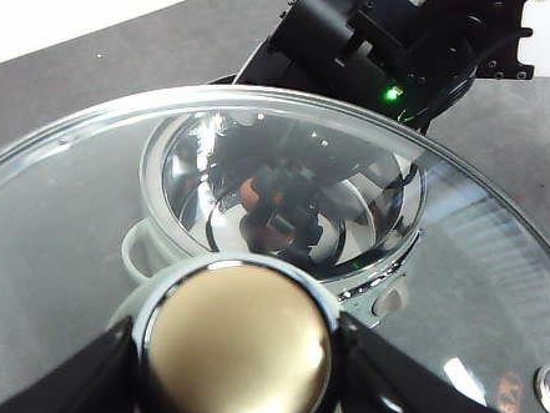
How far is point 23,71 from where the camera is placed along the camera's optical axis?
73.6 centimetres

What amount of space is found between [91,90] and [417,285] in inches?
18.36

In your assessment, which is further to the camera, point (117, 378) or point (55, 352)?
point (55, 352)

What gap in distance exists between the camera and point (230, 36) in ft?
2.62

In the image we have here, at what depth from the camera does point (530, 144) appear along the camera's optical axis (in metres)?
0.70

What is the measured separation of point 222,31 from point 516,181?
1.425 feet

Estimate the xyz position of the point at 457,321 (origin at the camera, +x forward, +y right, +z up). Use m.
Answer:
(0.529, 0.165, -0.105)

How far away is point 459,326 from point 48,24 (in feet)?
2.07

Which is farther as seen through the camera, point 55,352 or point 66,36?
point 66,36

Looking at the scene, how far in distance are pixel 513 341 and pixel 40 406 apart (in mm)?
487

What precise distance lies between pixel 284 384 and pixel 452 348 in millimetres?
445

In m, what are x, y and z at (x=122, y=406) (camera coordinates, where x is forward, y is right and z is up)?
(0.108, -0.030, -0.039)

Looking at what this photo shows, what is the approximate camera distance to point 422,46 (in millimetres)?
323

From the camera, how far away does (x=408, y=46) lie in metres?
0.33

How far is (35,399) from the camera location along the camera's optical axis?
0.09m

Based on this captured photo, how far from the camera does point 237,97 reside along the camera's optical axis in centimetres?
21.7

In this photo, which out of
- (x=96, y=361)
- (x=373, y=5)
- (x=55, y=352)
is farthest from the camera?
(x=55, y=352)

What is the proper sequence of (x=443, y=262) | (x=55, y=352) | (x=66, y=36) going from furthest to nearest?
(x=66, y=36)
(x=443, y=262)
(x=55, y=352)

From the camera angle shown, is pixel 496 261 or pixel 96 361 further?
pixel 496 261

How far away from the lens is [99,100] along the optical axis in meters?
0.71

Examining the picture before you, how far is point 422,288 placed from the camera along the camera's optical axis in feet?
1.76

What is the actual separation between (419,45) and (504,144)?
41.9 cm

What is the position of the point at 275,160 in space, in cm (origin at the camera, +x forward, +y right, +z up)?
(23.9, 0.0, 1.9)
